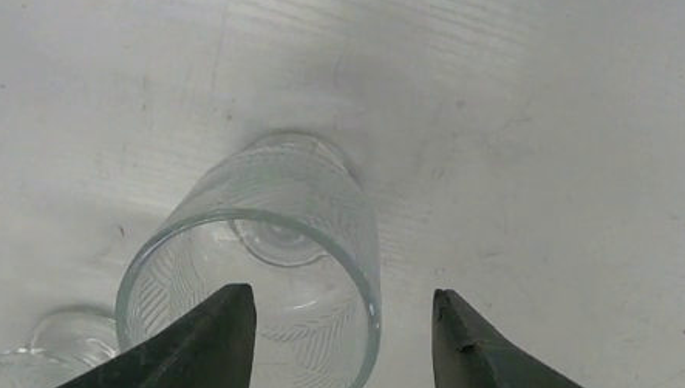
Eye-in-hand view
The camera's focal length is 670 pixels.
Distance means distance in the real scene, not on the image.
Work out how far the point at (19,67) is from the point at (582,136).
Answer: 22.3 centimetres
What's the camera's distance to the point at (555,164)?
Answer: 26.8 centimetres
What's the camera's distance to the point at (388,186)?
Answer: 27.4 centimetres
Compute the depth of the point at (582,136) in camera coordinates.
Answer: 26.5 centimetres
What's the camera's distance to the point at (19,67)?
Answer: 26.6 centimetres
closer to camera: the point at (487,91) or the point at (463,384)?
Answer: the point at (463,384)
